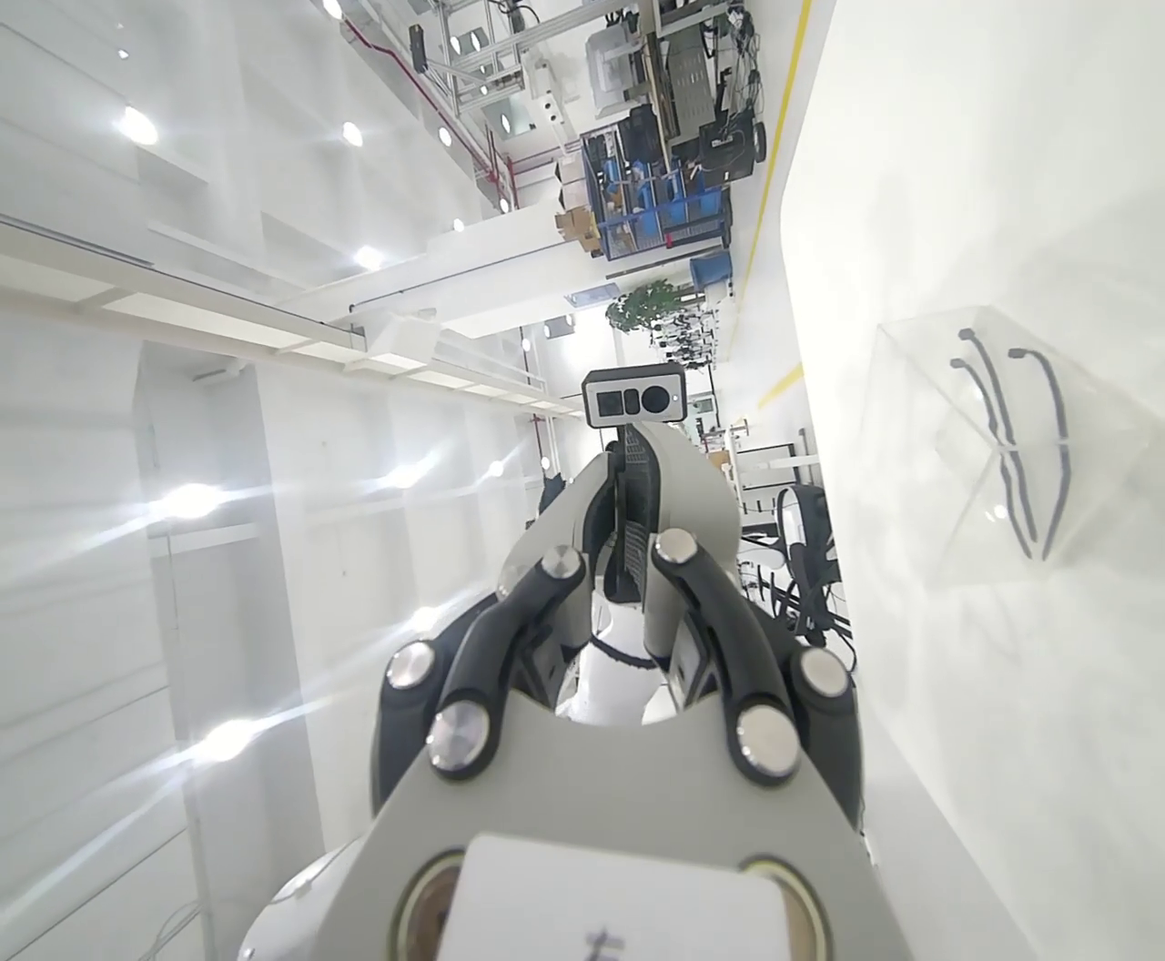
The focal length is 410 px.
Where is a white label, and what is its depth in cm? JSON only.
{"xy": [528, 899], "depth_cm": 4.5}
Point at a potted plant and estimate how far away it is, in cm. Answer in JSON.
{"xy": [653, 301], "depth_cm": 585.3}
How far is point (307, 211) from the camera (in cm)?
433.5
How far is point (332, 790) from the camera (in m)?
3.758
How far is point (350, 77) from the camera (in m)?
4.749
